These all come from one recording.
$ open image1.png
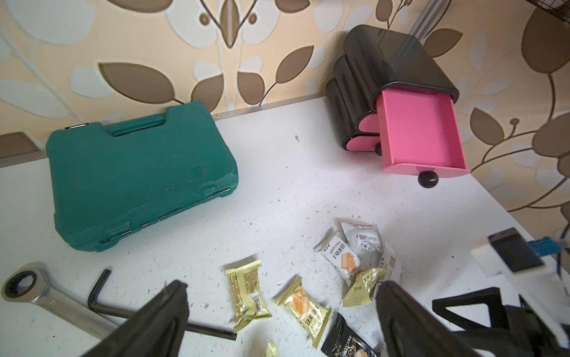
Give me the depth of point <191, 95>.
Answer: Around 42.1 centimeters.
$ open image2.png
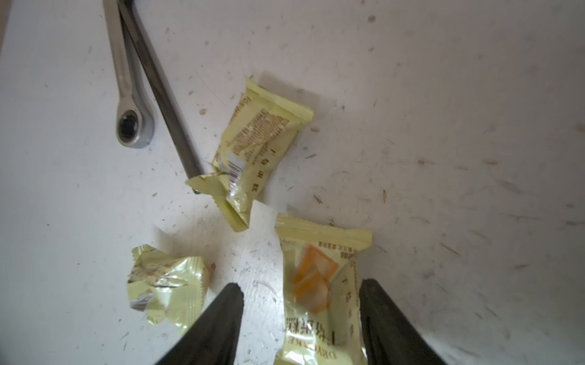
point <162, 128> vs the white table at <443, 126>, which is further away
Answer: Point <162, 128> is more distant.
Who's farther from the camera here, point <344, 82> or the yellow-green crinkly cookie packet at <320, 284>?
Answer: Point <344, 82> is the more distant one.
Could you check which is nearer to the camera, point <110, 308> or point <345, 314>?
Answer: Should be point <345, 314>.
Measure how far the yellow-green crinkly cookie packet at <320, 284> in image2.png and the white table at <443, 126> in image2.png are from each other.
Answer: I get 9.8 centimeters.
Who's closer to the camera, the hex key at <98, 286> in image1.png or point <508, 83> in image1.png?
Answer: The closer one is the hex key at <98, 286> in image1.png.
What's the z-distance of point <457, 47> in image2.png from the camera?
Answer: That's 10.7 centimeters.
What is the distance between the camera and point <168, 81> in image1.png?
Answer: Roughly 37.7 centimeters.
